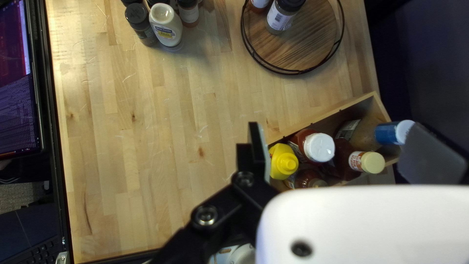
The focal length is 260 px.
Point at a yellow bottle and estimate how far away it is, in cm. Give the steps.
Position in the image: (284, 162)
Endpoints: (283, 143), (285, 179)
Size in the image = sqrt((285 - 283)^2 + (179 - 143)^2) = 36 px
Real size ≈ 6.8 cm
Depth = focal length * real size / size in the image = 260 * 6.8 / 36 = 49.1 cm
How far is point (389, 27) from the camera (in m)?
0.792
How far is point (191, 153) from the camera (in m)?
0.593
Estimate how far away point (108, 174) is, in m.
0.575
